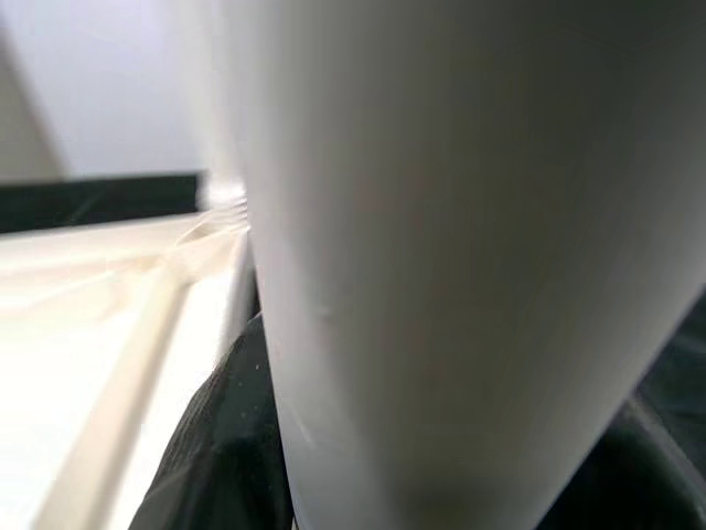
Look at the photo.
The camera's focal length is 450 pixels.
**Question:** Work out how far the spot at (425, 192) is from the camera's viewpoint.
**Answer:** 46 millimeters

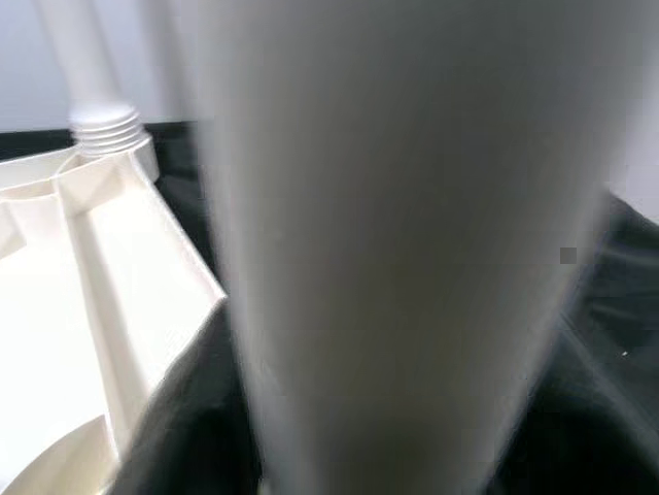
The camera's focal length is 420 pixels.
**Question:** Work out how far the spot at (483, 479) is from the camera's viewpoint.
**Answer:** 63 millimeters

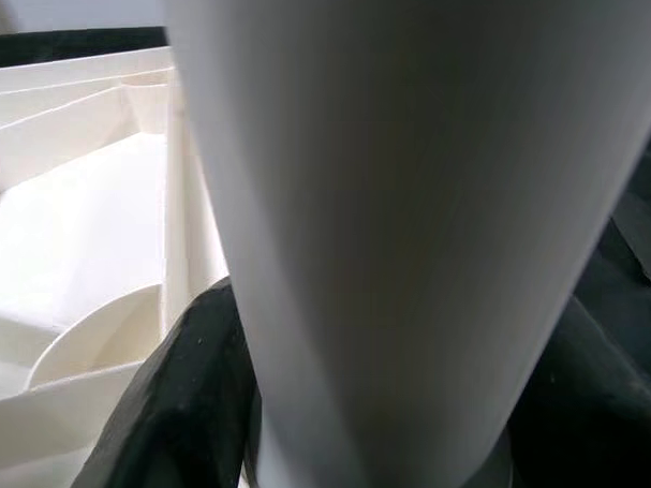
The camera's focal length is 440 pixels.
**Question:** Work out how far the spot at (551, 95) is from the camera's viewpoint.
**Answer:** 46 millimeters

